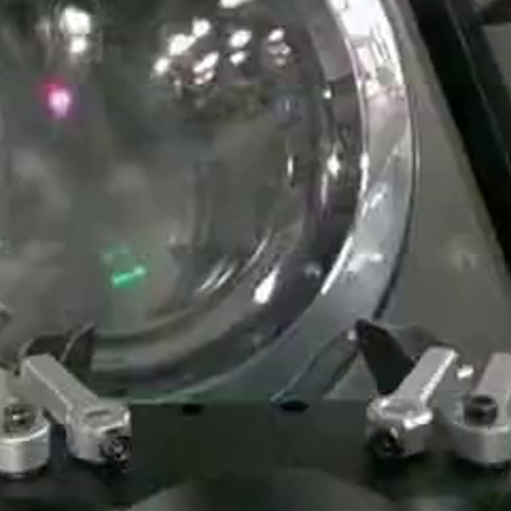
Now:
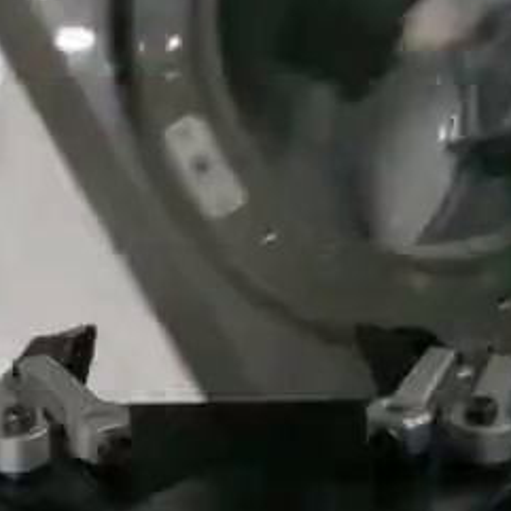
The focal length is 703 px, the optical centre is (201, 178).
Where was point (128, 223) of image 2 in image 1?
out of view
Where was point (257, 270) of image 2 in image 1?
out of view
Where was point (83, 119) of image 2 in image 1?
out of view
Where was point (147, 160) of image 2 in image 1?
out of view
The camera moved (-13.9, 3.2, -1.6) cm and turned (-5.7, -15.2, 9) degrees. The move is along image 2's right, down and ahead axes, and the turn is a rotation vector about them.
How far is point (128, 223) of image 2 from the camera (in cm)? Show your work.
In image 1: out of view, so can't triangulate
Depth ~ 57.8 cm
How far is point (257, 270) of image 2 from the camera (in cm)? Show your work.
In image 1: out of view, so can't triangulate
Depth ~ 57.1 cm
